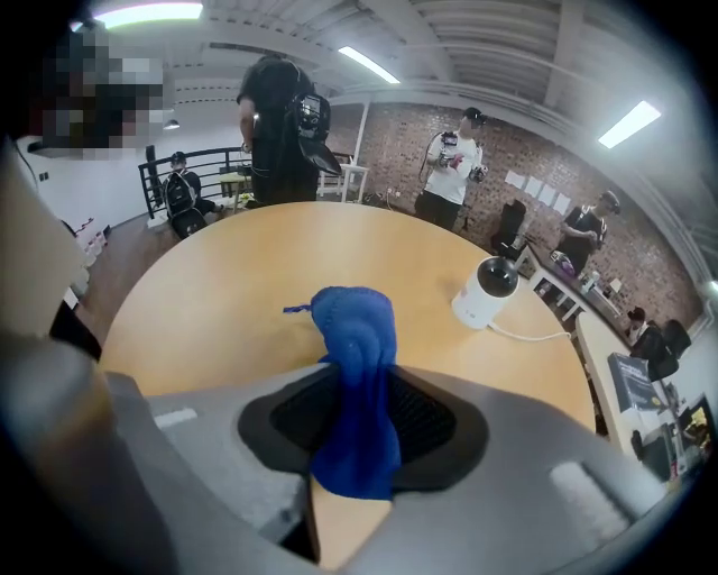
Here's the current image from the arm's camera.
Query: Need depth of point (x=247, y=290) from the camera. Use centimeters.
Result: Around 22.5 centimeters.
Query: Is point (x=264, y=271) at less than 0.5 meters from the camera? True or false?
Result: True
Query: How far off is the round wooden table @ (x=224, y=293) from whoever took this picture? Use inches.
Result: Somewhere near 8.3 inches.
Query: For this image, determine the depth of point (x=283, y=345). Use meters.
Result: Roughly 0.179 meters from the viewpoint.
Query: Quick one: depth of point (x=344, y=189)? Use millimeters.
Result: 2761 millimeters, roughly.
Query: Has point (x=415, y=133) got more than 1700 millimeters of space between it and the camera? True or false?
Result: True
